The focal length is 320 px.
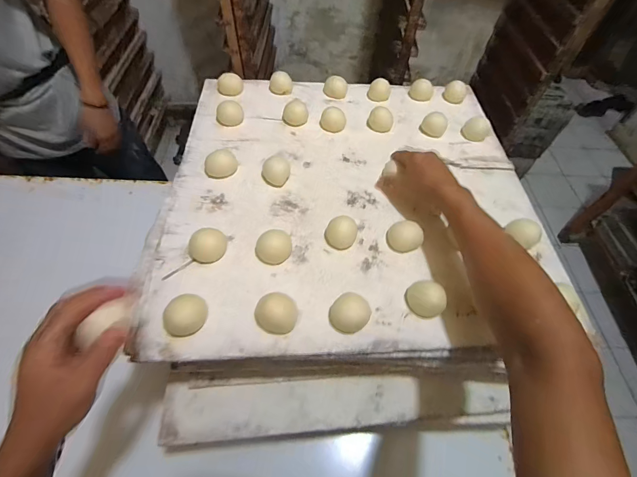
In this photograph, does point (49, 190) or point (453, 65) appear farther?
point (453, 65)

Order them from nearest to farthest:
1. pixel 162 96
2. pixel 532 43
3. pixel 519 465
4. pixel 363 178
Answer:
pixel 519 465, pixel 363 178, pixel 532 43, pixel 162 96

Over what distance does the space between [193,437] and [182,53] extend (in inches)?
81.41

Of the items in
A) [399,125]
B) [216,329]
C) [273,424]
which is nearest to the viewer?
[216,329]

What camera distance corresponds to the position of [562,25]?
118.5 cm

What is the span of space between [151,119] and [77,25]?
112.7cm

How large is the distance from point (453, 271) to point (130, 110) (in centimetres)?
184.1

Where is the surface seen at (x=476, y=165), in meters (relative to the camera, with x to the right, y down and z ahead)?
(0.285, -0.131, 0.564)

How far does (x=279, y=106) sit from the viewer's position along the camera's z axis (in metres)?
0.63

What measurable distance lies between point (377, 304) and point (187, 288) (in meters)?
0.24

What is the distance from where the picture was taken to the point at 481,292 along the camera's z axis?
0.33 m

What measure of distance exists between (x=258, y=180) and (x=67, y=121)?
747 millimetres

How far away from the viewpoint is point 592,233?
65.22 inches

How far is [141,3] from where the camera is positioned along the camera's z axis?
1.66 metres

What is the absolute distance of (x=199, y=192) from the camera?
49.1cm

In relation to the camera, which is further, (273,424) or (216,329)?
(273,424)

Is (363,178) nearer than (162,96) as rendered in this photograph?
Yes

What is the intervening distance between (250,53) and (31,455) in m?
1.38

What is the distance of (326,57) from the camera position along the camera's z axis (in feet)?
5.90

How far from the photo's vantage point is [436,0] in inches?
65.30

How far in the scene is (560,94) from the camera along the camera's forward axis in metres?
1.52

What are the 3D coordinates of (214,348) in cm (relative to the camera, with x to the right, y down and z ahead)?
(-12.1, 13.0, 36.9)

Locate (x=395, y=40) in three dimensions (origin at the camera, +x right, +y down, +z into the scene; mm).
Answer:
(292, -743, 1211)
